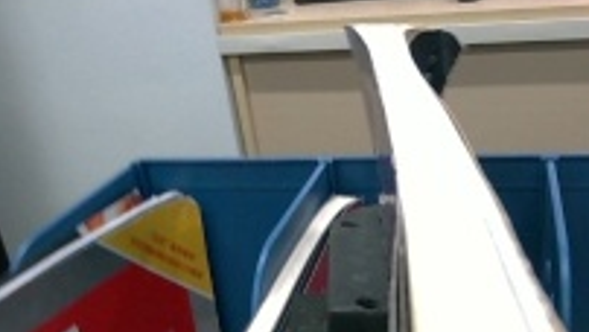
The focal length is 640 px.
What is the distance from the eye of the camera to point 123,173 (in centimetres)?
26.1

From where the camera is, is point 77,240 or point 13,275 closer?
point 13,275

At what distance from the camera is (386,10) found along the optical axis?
4.545ft

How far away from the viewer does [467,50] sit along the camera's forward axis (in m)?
1.28

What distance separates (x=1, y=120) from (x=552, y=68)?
4.381 feet

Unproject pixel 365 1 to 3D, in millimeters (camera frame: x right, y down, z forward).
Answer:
(170, -380, 1499)

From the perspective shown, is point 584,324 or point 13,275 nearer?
point 13,275

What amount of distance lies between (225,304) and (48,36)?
1427 millimetres

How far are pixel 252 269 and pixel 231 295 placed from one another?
18mm

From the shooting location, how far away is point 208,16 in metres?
1.42

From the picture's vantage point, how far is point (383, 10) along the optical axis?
138.8 cm

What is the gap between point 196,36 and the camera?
1.45 metres

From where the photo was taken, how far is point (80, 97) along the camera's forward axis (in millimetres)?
1599

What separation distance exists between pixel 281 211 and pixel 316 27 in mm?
1147

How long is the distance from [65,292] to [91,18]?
1393 millimetres

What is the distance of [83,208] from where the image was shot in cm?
23.7

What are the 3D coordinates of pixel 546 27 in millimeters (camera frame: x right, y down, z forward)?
(488, -267, 1205)

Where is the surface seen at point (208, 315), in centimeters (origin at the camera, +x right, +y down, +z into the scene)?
(-3.7, 6.7, 28.0)

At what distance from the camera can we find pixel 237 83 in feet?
4.85

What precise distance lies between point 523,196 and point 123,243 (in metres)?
0.15
